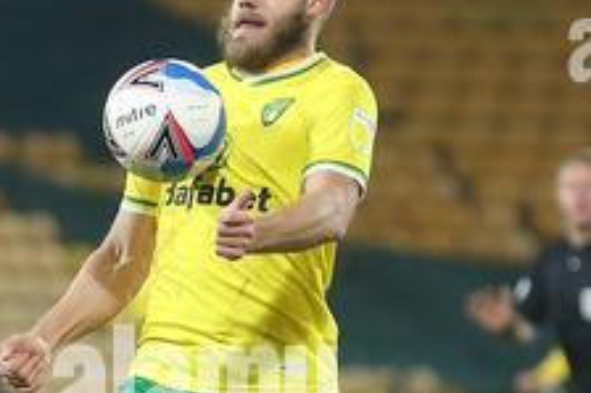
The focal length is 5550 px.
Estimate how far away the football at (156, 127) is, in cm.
1267.2
